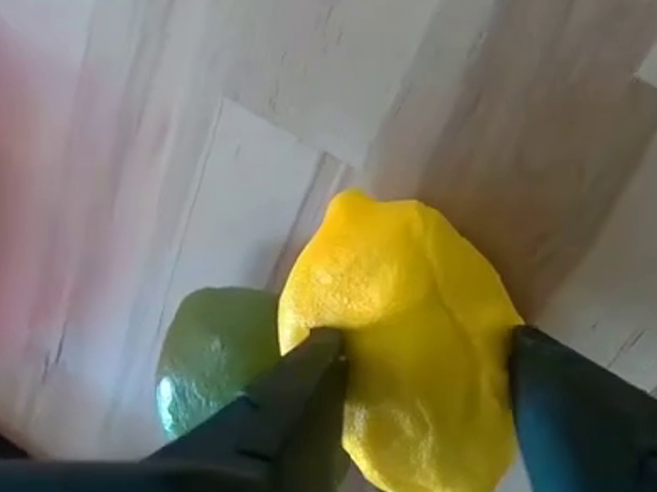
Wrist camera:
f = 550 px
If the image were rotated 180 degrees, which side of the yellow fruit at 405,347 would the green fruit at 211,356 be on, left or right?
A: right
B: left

A

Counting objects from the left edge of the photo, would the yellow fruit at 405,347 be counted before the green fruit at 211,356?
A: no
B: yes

A

